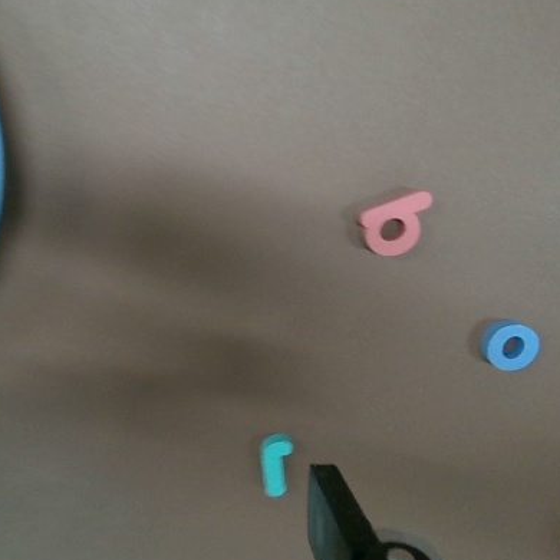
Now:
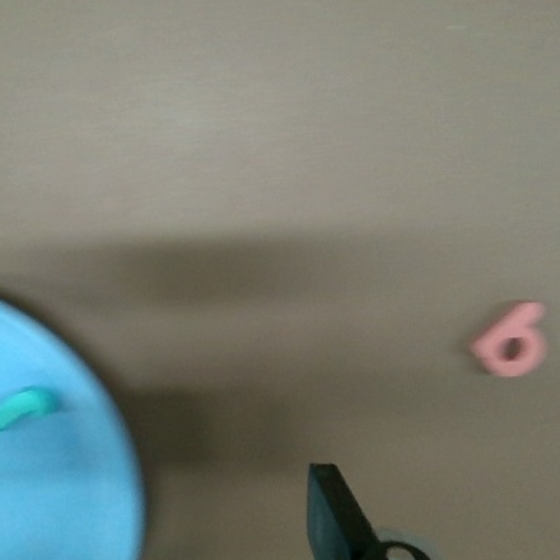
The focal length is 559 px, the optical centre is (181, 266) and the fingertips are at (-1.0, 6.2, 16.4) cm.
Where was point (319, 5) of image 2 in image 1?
out of view
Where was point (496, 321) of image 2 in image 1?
[388, 200]
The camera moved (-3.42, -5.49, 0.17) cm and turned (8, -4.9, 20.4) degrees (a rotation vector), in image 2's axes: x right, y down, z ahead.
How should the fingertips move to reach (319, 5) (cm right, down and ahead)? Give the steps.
Same point in image 1: out of view, so can't triangulate
Depth: about 22.9 cm
Right of the camera = (x - centre x) * depth / focal length = (319 - 181) * 22.9 / 559 = 5.7 cm
Down from the camera = (y - centre y) * depth / focal length = (5 - 266) * 22.9 / 559 = -10.7 cm
Offset = (right, down, depth) - fingertips = (5.7, -10.7, 22.9) - (-1.0, 6.2, 16.4) = (6.7, -16.9, 6.5) cm
Between the fingers? no
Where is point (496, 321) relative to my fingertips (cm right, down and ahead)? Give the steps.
Same point in image 1: (388, 200)
Lens distortion: small
Without the rotation = (388, 200) rotated by (-8, 4.9, -20.4) degrees = (416, 198)
Shift in y = 198 - 321 = -123 px
Pixels from centre = 198 - 266 = -68 px
Depth = (focal length * move down - pixels from centre * move ahead) / shift = (559 * (-5.49) - (-68) * 0.17) / (-123) = (-3068.91 - (-11.56)) / (-123) = -3057.35 / (-123) = 24.9 cm
Right of the camera: about 14.2 cm
Down from the camera: about 2.5 cm
Offset = (right, down, depth) - fingertips = (14.2, 2.5, 24.9) - (-1.0, 6.2, 16.4) = (15.2, -3.7, 8.5) cm
Between the fingers? no
